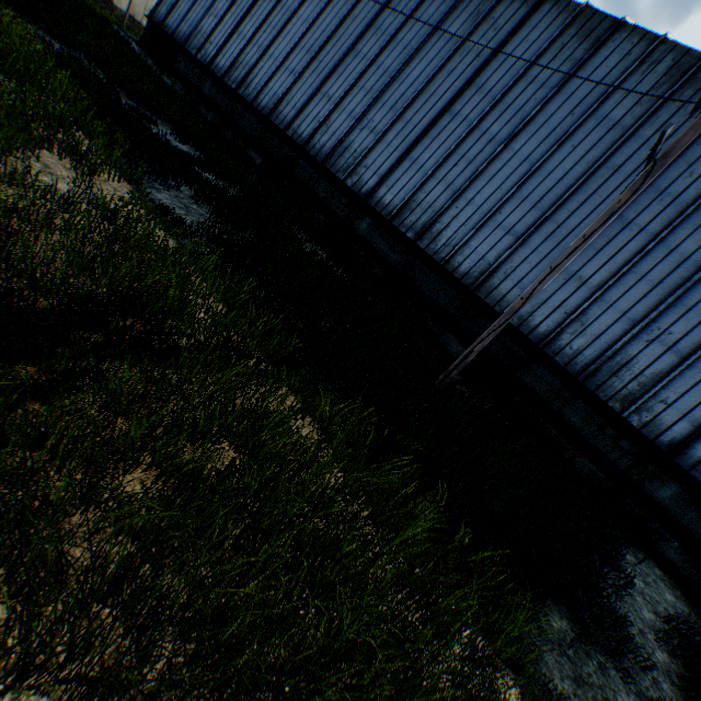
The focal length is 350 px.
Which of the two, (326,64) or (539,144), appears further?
(326,64)

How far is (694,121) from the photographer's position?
5613mm

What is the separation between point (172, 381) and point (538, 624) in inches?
202

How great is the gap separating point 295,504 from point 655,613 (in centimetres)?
838

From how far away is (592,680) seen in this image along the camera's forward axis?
14.0 feet

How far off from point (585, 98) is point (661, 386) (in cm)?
967

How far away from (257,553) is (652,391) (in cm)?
1185

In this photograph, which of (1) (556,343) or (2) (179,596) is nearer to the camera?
(2) (179,596)

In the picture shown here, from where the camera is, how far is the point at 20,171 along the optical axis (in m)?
4.82

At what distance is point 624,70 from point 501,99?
12.1 feet

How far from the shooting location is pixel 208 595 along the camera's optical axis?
7.32ft

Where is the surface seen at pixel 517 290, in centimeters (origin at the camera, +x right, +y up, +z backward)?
(557, 199, -1169)

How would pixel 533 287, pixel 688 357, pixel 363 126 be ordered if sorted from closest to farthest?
pixel 533 287
pixel 688 357
pixel 363 126

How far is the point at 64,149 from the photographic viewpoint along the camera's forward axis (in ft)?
19.2

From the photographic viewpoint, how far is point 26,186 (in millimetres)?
4340

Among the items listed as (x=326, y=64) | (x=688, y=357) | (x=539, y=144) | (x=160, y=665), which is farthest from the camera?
(x=326, y=64)

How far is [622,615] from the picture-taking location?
5.43 m

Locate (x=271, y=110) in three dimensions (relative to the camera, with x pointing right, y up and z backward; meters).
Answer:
(-3.76, 11.38, -16.59)

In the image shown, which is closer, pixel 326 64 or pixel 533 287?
pixel 533 287

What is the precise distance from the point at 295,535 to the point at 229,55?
931 inches

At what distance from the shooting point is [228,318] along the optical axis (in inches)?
194

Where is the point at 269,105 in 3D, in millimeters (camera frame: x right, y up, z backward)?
(-3858, 11732, -16797)

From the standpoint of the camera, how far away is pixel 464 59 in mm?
13484
